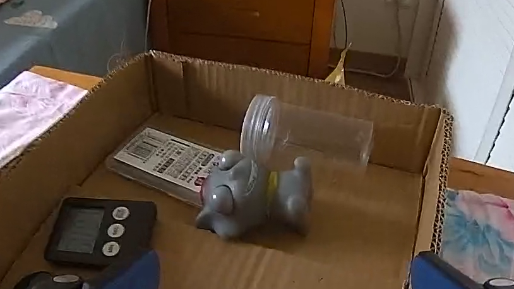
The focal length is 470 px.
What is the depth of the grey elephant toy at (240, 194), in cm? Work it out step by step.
Real size ≈ 6.9 cm
Edges: (202, 191), (310, 202)
Apparent size = √((310 - 202)² + (202 - 191)²) = 109 px
Distance from the camera = focal length · real size / apparent size = 470 · 6.9 / 109 = 29.8 cm
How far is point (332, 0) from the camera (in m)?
1.076
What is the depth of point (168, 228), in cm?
30.2
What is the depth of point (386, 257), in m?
0.291
